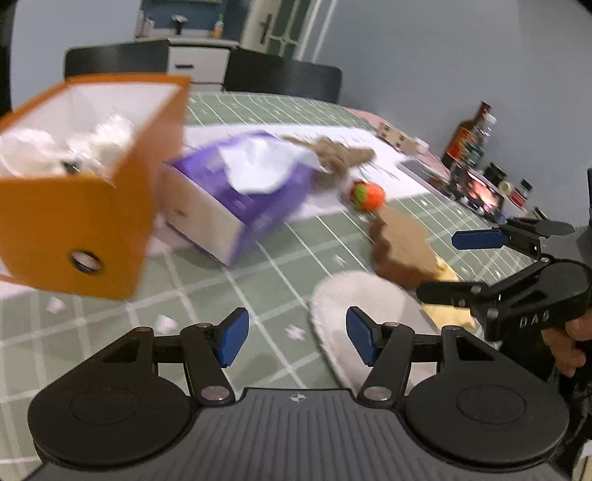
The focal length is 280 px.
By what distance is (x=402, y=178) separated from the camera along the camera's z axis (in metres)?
0.536

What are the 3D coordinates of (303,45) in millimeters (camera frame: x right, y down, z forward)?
(23, -1007, 1106)

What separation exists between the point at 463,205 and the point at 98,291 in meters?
0.666

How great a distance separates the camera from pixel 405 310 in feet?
0.869

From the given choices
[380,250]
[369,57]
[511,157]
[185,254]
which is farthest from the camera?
[369,57]

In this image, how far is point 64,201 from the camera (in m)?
0.116

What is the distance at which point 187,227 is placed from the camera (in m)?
0.247

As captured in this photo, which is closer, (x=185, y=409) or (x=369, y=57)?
(x=185, y=409)

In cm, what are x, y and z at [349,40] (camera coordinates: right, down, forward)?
(22.0, -88.9, 92.3)

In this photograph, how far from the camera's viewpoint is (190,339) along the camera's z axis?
3.43 inches

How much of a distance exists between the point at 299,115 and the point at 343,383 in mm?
621

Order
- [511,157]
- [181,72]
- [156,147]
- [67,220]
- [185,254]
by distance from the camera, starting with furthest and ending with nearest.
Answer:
[181,72] > [511,157] > [185,254] > [156,147] > [67,220]

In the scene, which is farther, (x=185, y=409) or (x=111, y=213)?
(x=111, y=213)

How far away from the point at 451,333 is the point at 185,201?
0.223 meters

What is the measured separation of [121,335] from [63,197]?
0.110 meters

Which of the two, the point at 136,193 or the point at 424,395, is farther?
the point at 136,193

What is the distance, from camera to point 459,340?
0.082 meters

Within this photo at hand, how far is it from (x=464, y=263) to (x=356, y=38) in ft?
3.419

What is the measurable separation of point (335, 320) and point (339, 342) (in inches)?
0.81

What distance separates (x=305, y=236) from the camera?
31.2 cm

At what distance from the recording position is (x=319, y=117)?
66.5 cm

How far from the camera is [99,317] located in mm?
172

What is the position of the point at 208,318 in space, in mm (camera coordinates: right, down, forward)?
(-72, 56, 206)
